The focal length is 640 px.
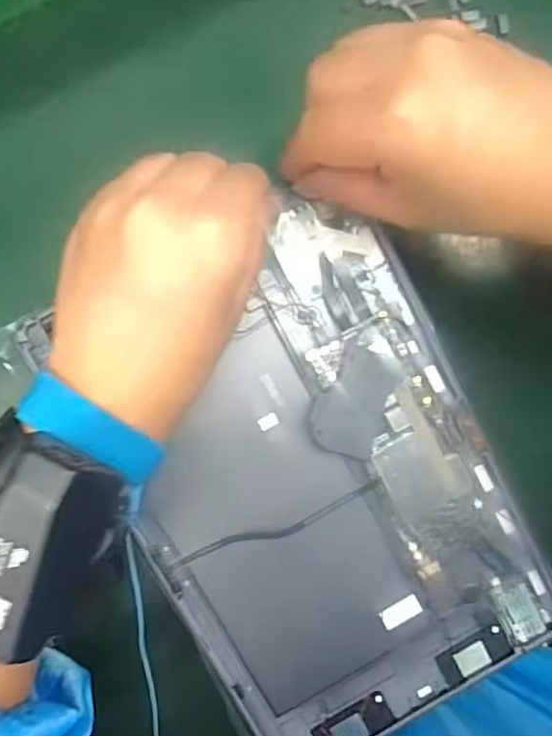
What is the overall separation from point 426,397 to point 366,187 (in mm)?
99

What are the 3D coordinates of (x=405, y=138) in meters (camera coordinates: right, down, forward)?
(0.044, -0.075, 0.232)

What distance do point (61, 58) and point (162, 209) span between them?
16.0 cm

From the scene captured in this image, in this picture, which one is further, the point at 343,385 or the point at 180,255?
the point at 343,385

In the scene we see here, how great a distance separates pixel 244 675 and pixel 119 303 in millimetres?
185

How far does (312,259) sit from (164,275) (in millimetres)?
96

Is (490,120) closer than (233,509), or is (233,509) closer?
(490,120)

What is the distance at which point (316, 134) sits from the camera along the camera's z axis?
254 mm

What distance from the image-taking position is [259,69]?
1.162 ft

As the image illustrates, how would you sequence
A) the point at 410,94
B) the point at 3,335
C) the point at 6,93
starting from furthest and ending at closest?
1. the point at 6,93
2. the point at 3,335
3. the point at 410,94

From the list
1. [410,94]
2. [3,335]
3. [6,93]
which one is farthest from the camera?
[6,93]

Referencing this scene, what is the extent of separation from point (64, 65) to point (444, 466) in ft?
0.872

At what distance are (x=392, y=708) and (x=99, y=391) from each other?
21.2cm

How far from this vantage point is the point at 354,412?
0.992ft

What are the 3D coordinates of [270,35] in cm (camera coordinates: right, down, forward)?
(-0.2, -16.1, 35.3)

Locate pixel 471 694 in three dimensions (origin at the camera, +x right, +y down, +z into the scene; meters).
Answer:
(0.103, 0.171, 0.311)

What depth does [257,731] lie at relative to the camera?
0.289 metres

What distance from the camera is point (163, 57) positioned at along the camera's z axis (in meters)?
0.348

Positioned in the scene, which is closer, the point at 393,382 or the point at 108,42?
the point at 393,382

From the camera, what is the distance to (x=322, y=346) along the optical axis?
0.304 metres

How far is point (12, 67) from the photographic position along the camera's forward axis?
33.6cm

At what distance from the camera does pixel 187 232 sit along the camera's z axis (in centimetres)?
22.7

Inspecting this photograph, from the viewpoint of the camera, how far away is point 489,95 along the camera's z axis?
0.767 ft
